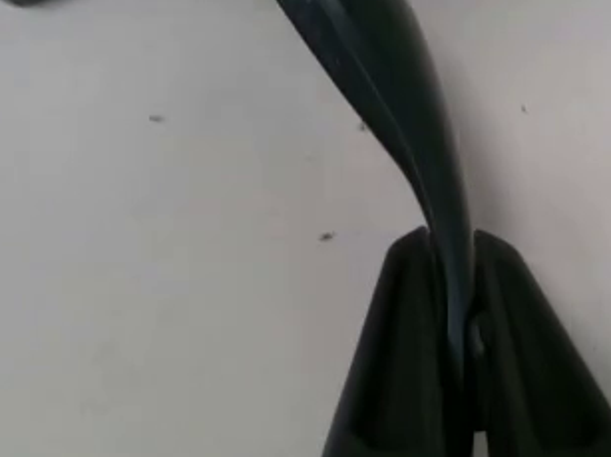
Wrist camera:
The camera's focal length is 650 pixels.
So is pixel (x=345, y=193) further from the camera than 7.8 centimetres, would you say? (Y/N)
Y
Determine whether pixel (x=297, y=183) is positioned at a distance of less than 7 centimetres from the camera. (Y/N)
N
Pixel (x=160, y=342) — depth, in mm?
Looks like 148 millimetres.
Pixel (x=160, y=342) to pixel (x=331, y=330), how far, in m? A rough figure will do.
Straight line: 0.04 metres.
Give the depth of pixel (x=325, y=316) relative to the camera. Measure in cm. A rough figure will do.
15 centimetres.
